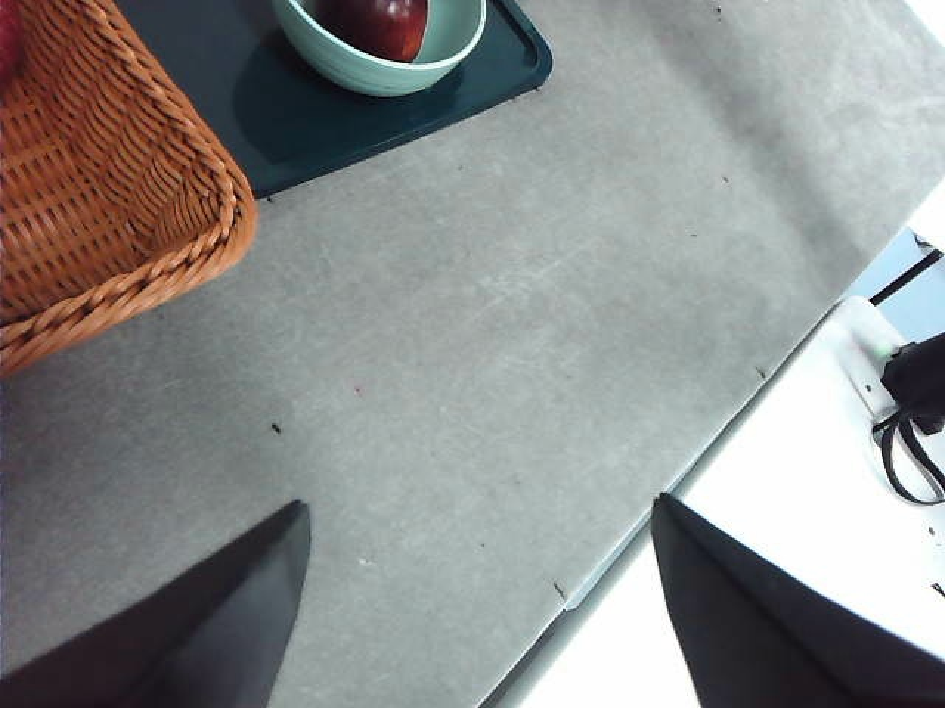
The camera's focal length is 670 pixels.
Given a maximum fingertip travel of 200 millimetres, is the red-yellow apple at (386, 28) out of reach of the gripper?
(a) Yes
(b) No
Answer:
(a)
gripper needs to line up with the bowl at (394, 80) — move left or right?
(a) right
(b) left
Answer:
(b)
